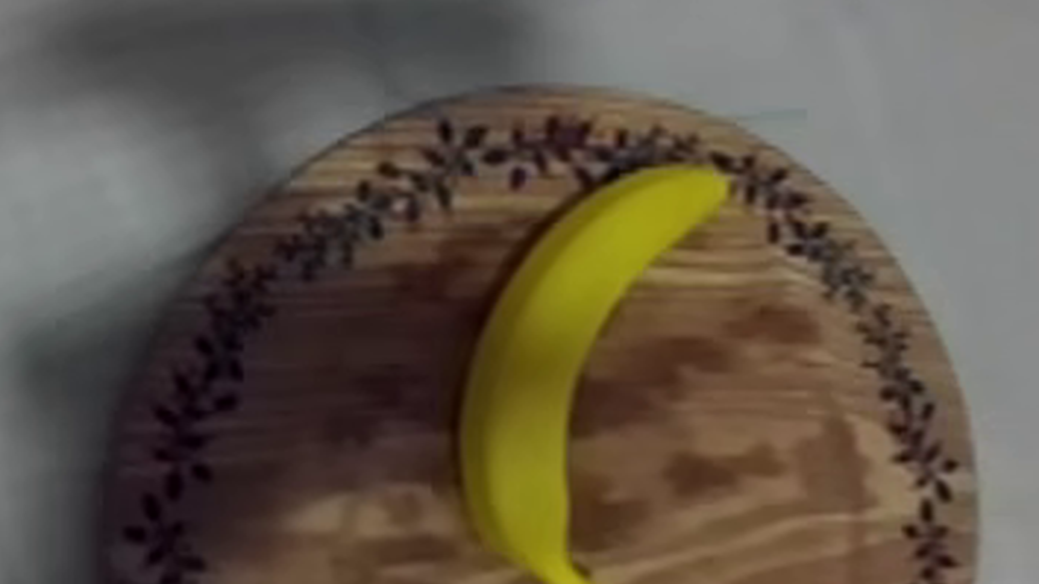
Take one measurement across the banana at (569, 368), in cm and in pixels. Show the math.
Real span ≈ 12.5 cm
Edges: (507, 557), (633, 175)
Span in the image = √((633 − 507)² + (557 − 175)²) = 402 px
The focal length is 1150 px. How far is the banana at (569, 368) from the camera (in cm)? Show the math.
Distance = focal length × real span ÷ span in the image = 1150 × 12.5 ÷ 402 = 35.8 cm
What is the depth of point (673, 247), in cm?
38.2
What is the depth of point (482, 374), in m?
0.35
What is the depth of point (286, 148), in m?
0.36
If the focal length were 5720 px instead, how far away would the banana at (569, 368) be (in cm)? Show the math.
Distance = focal length × real span ÷ span in the image = 5720 × 12.5 ÷ 402 = 177.9 cm
